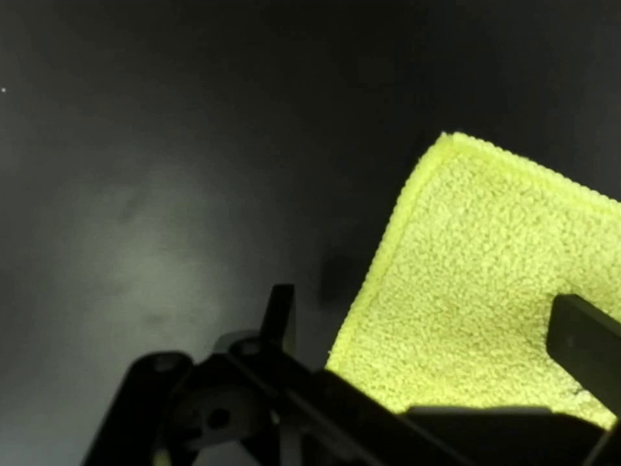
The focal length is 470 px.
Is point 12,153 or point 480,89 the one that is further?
point 12,153

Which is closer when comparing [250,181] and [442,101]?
[442,101]

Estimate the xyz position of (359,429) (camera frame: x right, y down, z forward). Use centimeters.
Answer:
(0.9, 3.4, 8.1)

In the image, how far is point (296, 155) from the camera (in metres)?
0.165

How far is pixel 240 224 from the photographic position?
0.577 ft

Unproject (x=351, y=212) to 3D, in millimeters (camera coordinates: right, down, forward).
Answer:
(14, -7, 164)

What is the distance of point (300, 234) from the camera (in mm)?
171

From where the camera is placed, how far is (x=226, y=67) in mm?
166

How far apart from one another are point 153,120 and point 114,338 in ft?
0.299

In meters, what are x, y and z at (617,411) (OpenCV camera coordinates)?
(0.080, 0.047, 0.120)

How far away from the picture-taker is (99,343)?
0.667 feet

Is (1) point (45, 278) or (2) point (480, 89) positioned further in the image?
(1) point (45, 278)

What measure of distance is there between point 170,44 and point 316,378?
0.131m

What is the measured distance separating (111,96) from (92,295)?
0.080 meters

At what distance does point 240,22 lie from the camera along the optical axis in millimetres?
161

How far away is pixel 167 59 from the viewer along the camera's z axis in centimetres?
17.1

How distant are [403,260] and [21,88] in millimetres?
159

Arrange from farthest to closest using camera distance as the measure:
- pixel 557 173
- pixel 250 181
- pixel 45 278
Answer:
pixel 45 278 > pixel 250 181 > pixel 557 173

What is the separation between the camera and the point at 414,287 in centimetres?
16.1

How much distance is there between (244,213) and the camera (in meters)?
0.175

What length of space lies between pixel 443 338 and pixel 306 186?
0.071m

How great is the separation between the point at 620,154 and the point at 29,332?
0.236 meters

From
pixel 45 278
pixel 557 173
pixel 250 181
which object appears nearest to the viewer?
pixel 557 173
